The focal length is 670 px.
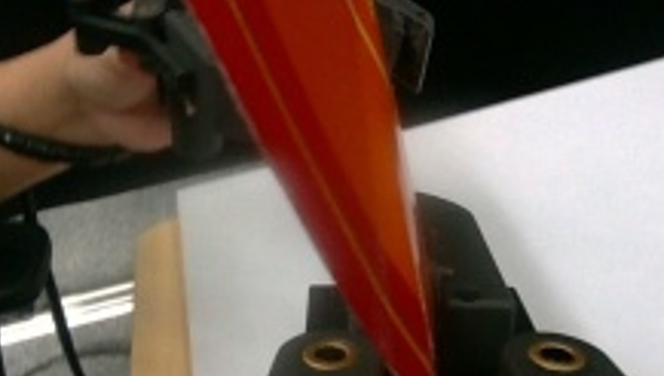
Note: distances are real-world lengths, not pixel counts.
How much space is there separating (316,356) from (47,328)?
4.878ft

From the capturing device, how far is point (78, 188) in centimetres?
147.5

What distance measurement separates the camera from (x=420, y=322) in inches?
2.93

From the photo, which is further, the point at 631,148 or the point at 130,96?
the point at 631,148

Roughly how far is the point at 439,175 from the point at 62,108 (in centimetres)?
29.4

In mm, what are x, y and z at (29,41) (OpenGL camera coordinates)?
(-529, 256, -1177)

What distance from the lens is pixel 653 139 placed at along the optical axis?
0.519 meters

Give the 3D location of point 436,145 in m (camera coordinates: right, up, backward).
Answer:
(0.088, 0.036, -0.566)

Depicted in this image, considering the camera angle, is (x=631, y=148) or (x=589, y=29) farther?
(x=589, y=29)

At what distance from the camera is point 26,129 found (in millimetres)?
357

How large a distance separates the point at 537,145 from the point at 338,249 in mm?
500

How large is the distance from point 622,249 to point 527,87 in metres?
0.974

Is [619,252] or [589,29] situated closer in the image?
[619,252]

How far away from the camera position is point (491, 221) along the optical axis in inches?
18.71

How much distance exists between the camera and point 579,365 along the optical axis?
69 millimetres

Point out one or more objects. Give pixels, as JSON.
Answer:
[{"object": "thin orange film", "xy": [304, 38]}]

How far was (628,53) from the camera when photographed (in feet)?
4.561

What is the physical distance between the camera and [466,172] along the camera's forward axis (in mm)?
527
